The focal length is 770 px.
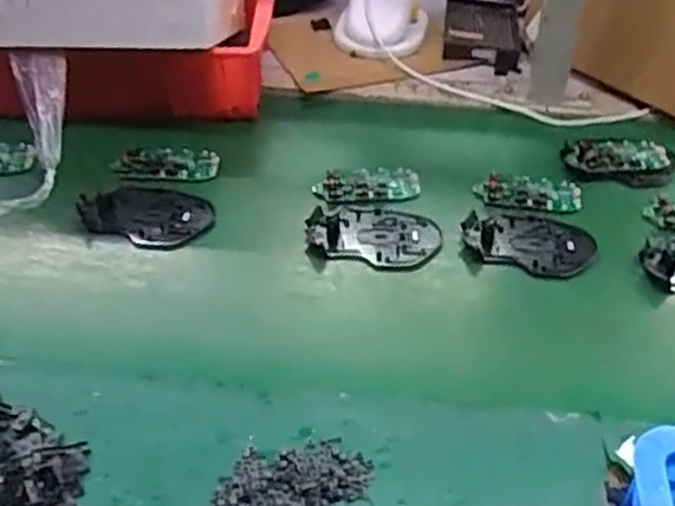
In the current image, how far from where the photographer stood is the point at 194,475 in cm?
49.5

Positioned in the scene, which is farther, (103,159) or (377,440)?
(103,159)

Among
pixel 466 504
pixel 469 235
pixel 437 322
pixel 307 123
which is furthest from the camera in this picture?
pixel 307 123

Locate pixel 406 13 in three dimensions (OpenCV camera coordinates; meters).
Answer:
(0.082, -0.283, 0.919)

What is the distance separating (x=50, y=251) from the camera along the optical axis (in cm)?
67.0

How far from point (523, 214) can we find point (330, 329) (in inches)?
8.80

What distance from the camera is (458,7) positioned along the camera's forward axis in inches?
38.31

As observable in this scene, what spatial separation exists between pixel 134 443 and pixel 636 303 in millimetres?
402

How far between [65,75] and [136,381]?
34.6 cm

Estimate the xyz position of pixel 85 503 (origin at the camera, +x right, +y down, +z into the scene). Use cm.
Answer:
(-15.6, 15.6, 48.4)

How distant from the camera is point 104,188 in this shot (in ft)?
2.36

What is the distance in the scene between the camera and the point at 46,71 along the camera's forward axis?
75.2 cm

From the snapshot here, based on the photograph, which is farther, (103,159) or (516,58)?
(516,58)

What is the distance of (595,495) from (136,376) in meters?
0.33

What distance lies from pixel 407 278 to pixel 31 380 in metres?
0.30

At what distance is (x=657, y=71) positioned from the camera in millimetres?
781

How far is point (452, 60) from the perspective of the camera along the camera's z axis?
926 mm

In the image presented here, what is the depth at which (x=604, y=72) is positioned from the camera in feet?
2.66

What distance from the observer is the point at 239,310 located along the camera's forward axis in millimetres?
620

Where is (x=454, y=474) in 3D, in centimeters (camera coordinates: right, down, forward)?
(7.8, 14.7, 50.3)

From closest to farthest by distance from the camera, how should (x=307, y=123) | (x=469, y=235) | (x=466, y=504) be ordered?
(x=466, y=504), (x=469, y=235), (x=307, y=123)

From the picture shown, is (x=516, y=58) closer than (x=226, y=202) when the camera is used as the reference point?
No

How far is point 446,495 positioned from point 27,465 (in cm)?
26.7
